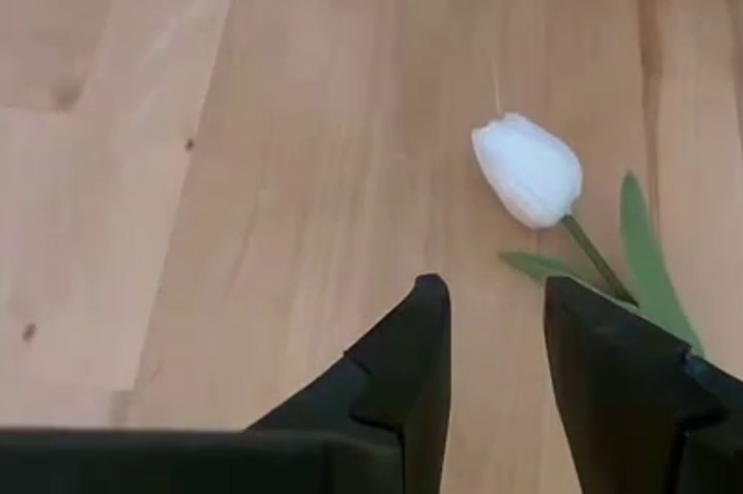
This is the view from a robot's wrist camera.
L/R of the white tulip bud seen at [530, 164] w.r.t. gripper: Right
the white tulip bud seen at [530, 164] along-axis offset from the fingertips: 120 millimeters
